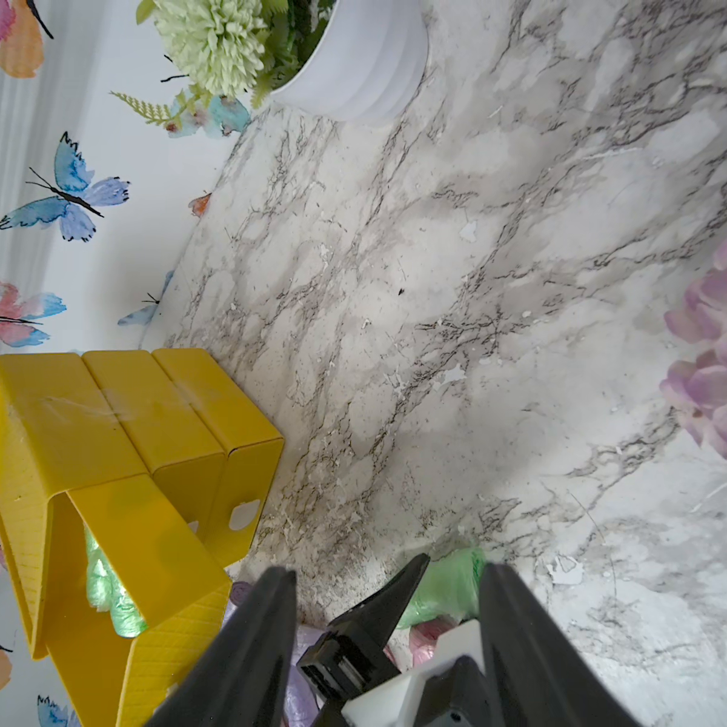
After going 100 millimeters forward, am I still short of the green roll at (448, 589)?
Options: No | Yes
Yes

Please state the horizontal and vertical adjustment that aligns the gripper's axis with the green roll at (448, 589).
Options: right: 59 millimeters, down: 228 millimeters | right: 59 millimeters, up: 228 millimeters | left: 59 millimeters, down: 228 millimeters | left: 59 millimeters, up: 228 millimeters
right: 59 millimeters, down: 228 millimeters

